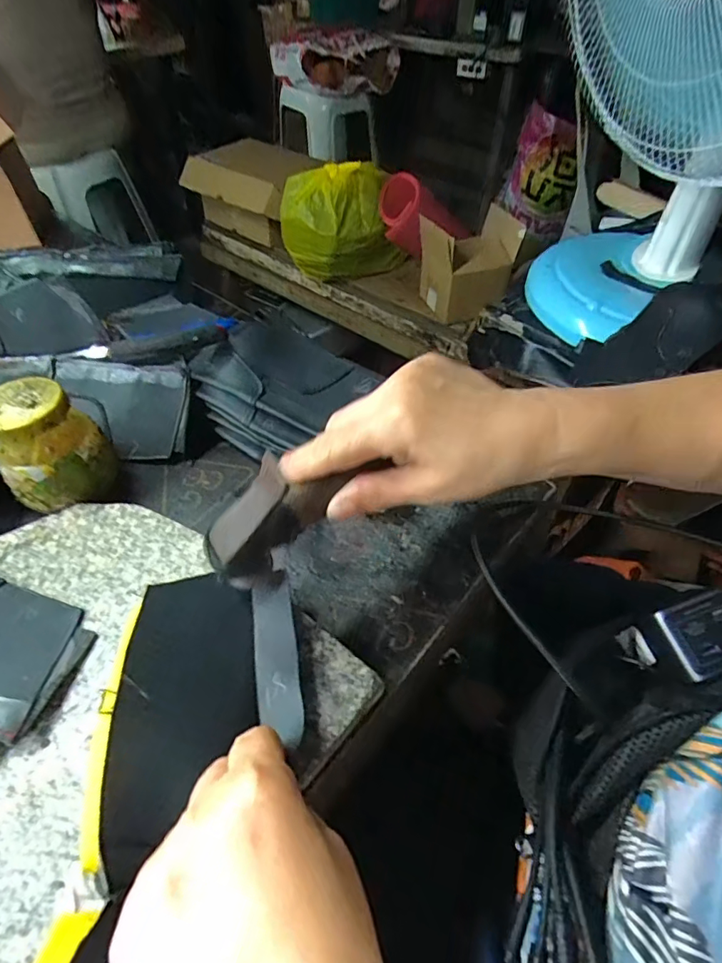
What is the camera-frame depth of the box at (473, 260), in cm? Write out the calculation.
Edge pixels: (494, 203), (443, 324)
Real size across the view ≈ 26.0 cm
Size in the image = sqrt((494 - 443)^2 + (324 - 203)^2) = 131 px
Focal length ≈ 500 px
Depth = focal length * real size / size in the image = 500 * 26.0 / 131 = 99.2 cm
